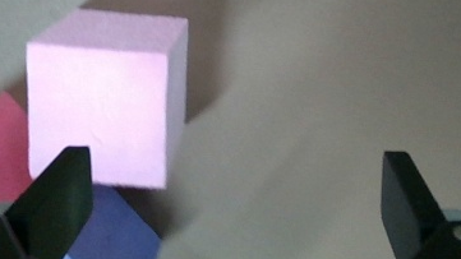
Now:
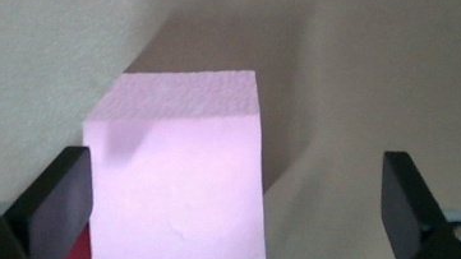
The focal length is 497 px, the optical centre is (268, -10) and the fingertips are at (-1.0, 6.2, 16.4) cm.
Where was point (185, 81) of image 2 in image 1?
[126, 20]
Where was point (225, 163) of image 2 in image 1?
[137, 90]
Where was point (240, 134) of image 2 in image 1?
[151, 68]
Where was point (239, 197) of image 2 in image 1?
[147, 117]
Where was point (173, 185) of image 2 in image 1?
[95, 100]
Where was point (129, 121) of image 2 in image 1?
[65, 47]
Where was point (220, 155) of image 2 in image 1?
[134, 82]
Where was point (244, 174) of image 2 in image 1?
[152, 100]
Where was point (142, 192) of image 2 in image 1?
[70, 102]
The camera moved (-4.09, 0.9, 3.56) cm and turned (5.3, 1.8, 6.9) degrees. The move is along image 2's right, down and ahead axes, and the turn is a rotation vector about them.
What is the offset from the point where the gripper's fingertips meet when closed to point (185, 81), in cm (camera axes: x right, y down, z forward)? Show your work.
In image 1: (126, 20)
Lens distortion: small
Corrected for the turn = (126, 20) rotated by (-5.3, -1.8, -6.9) degrees = (115, 85)
Shift in x = 115 - 185 = -70 px
Pixels from centre = 115 - 268 = -153 px
Depth = (focal length * move right - pixels from centre * move ahead) / shift = (497 * (-4.09) - (-153) * 3.56) / (-70) = (-2032.73 - (-544.68)) / (-70) = -1488.05 / (-70) = 21.3 cm
Right of the camera = (x - centre x) * depth / focal length = (185 - 268) * 21.3 / 497 = -3.6 cm
Down from the camera = (y - centre y) * depth / focal length = (81 - (-10)) * 21.3 / 497 = 3.9 cm
Offset = (right, down, depth) - fingertips = (-3.6, 3.9, 21.3) - (-1.0, 6.2, 16.4) = (-2.6, -2.3, 4.9) cm
Between the fingers? no
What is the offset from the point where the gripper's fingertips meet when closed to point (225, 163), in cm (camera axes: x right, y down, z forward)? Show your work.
In image 1: (137, 90)
Lens distortion: small
Corrected for the turn = (137, 90) rotated by (-5.3, -1.8, -6.9) degrees = (133, 157)
Shift in x = 133 - 225 = -92 px
Pixels from centre = 133 - 268 = -135 px
Depth = (focal length * move right - pixels from centre * move ahead) / shift = (497 * (-4.09) - (-135) * 3.56) / (-92) = (-2032.73 - (-480.6)) / (-92) = -1552.13 / (-92) = 16.9 cm
Right of the camera = (x - centre x) * depth / focal length = (225 - 268) * 16.9 / 497 = -1.5 cm
Down from the camera = (y - centre y) * depth / focal length = (163 - (-10)) * 16.9 / 497 = 5.9 cm
Offset = (right, down, depth) - fingertips = (-1.5, 5.9, 16.9) - (-1.0, 6.2, 16.4) = (-0.5, -0.3, 0.5) cm
Between the fingers? yes
